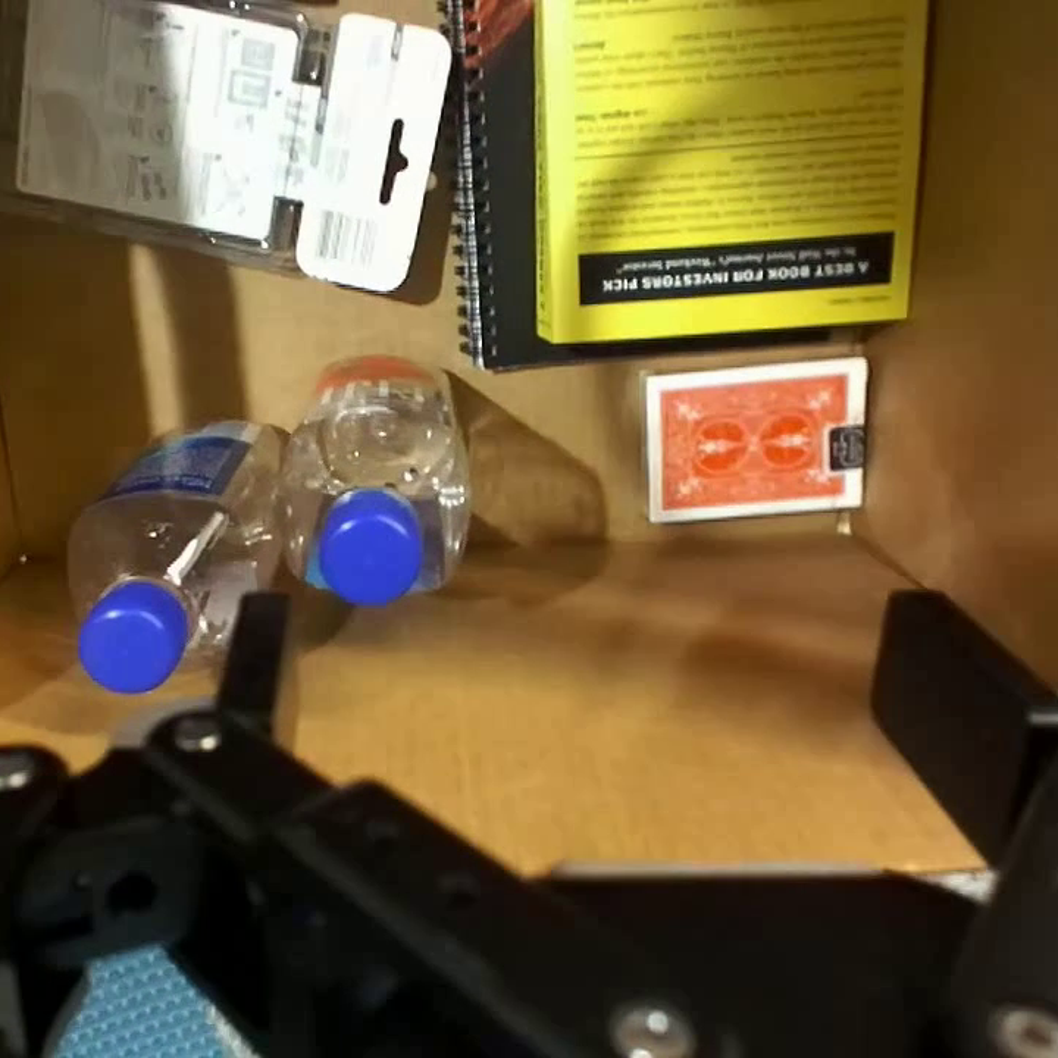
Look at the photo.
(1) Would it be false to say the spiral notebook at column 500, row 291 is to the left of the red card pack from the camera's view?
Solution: No.
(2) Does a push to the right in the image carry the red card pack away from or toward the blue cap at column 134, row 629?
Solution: Away from.
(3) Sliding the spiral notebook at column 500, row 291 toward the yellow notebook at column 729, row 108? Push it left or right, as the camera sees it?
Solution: Right.
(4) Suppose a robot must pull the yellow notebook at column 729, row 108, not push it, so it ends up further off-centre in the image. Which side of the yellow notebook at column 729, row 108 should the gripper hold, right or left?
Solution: Right.
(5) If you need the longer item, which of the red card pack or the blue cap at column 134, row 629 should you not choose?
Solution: The blue cap.
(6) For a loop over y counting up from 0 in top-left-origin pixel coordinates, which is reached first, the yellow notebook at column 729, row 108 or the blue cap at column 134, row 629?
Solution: The yellow notebook.
